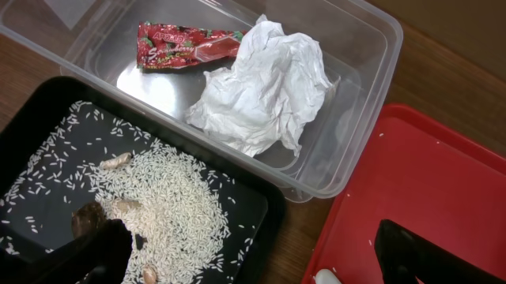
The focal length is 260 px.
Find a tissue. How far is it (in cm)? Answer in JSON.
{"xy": [258, 102], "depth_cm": 26.5}
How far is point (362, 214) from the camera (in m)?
0.300
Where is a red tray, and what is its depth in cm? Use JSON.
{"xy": [428, 182], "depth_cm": 32.0}
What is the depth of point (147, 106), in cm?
19.4
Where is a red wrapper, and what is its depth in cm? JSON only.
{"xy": [175, 46], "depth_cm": 30.2}
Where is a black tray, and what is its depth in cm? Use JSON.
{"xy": [257, 212], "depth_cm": 28.6}
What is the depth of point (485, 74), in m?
0.371
